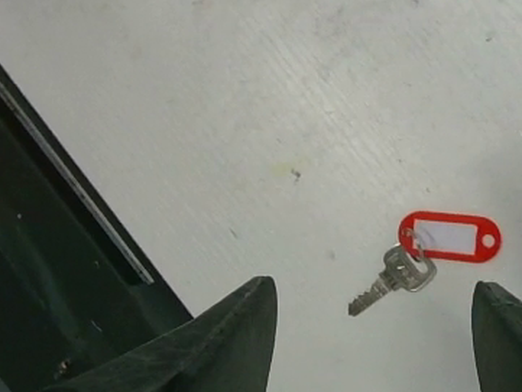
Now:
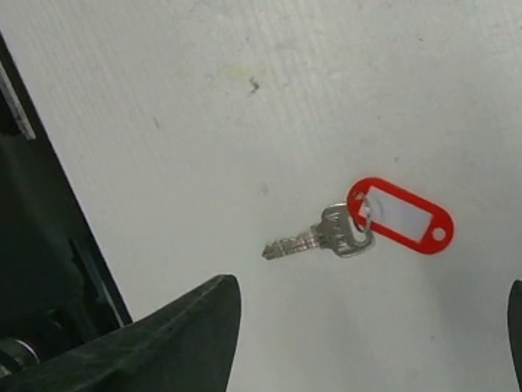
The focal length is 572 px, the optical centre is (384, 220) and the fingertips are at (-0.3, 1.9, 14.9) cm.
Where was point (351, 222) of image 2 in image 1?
[409, 257]
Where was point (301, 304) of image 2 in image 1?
[395, 347]
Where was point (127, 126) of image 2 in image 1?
[214, 244]
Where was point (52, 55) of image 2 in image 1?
[149, 212]
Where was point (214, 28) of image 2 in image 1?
[253, 142]
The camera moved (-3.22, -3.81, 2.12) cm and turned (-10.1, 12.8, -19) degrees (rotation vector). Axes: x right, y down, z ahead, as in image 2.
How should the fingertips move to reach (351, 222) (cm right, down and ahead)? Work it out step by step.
Match in image 1: (409, 257)
Lens distortion: small
Without the rotation = (409, 257) rotated by (10.1, -12.8, 19) degrees = (285, 142)
Parallax in y = 142 − 222 = -80 px
Pixels from centre = 142 − 220 = -78 px
Depth = (focal length × move down − pixels from centre × move ahead) ÷ parallax = (572 × (-3.81) − (-78) × 2.12) ÷ (-80) = (-2179.32 − (-165.36)) ÷ (-80) = -2013.96 ÷ (-80) = 25.2 cm
Right of the camera = (x − centre x) × depth ÷ focal length = (351 − 384) × 25.2 ÷ 572 = -1.5 cm
Down from the camera = (y − centre y) × depth ÷ focal length = (222 − 220) × 25.2 ÷ 572 = 0.1 cm
From the fingertips = (right, down, depth) − fingertips = (-1.5, 0.1, 25.2) − (-0.3, 1.9, 14.9) = (-1.2, -1.8, 10.3) cm
Would the fingertips close on that exact spot? no
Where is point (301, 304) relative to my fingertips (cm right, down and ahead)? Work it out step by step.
Match in image 1: (395, 347)
Lens distortion: small
Without the rotation = (395, 347) rotated by (10.1, -12.8, 19) degrees = (243, 223)
Parallax in y = 223 − 304 = -81 px
Pixels from centre = 223 − 220 = 3 px
Depth = (focal length × move down − pixels from centre × move ahead) ÷ parallax = (572 × (-3.81) − 3 × 2.12) ÷ (-81) = (-2179.32 − 6.36) ÷ (-81) = -2185.68 ÷ (-81) = 27.0 cm
Right of the camera = (x − centre x) × depth ÷ focal length = (301 − 384) × 27.0 ÷ 572 = -3.9 cm
Down from the camera = (y − centre y) × depth ÷ focal length = (304 − 220) × 27.0 ÷ 572 = 4.0 cm
From the fingertips = (right, down, depth) − fingertips = (-3.9, 4.0, 27.0) − (-0.3, 1.9, 14.9) = (-3.6, 2.1, 12.1) cm
Would the fingertips close on that exact spot? no
